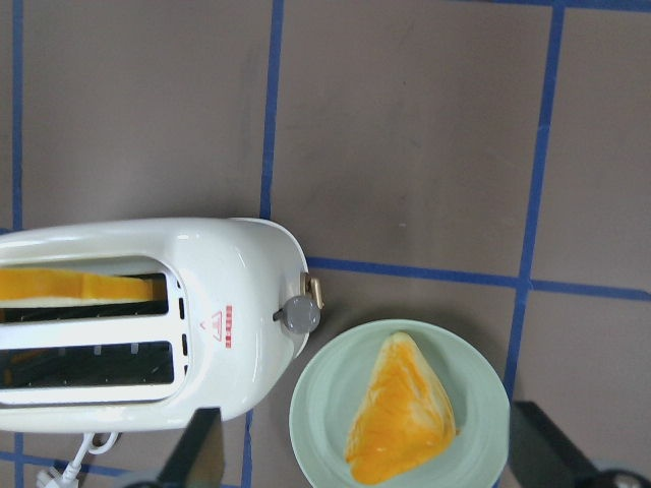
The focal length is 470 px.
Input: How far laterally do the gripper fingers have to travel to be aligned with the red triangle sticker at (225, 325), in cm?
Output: Left by 7.3 cm.
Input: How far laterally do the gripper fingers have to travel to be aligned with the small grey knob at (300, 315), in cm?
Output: Left by 3.0 cm.
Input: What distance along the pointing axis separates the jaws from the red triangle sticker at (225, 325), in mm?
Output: Approx. 119 mm.
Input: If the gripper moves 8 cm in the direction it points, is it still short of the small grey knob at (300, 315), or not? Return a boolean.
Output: True
